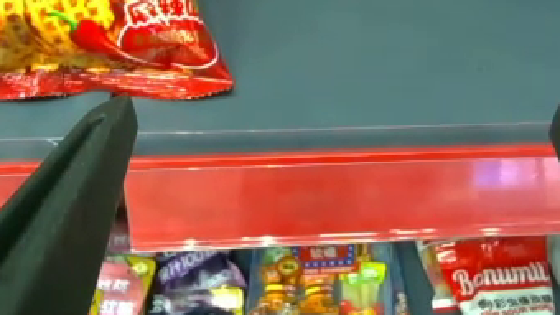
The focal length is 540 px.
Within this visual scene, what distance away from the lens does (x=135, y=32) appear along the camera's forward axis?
212 millimetres

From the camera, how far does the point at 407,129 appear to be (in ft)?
0.731

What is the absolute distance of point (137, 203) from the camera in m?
0.220

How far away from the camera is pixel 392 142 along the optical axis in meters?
0.224

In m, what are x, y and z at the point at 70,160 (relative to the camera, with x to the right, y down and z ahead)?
(-0.039, 0.001, 0.103)

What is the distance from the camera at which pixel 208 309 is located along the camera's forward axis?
53.0 centimetres

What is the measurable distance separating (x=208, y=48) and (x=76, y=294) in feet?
0.500

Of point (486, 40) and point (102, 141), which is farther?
point (486, 40)

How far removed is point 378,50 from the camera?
266mm

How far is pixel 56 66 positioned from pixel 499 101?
0.633ft

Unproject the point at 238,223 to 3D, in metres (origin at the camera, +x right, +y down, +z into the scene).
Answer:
(-0.017, 0.027, 0.224)

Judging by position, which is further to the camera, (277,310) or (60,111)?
(277,310)

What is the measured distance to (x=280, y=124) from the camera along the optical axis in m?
0.227

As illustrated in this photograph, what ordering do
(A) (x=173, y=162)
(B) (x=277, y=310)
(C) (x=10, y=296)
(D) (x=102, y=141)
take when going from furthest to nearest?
(B) (x=277, y=310)
(A) (x=173, y=162)
(D) (x=102, y=141)
(C) (x=10, y=296)

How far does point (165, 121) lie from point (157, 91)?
0.52 inches

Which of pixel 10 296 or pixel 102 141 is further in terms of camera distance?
pixel 102 141

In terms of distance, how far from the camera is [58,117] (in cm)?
23.0

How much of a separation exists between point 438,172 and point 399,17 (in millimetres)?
109

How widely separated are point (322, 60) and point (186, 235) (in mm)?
104

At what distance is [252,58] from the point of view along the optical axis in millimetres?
258

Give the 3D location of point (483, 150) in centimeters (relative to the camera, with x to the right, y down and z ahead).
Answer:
(8.3, -0.3, 21.5)

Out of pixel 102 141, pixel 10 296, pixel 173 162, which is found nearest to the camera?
pixel 10 296

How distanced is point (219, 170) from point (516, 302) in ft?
1.383
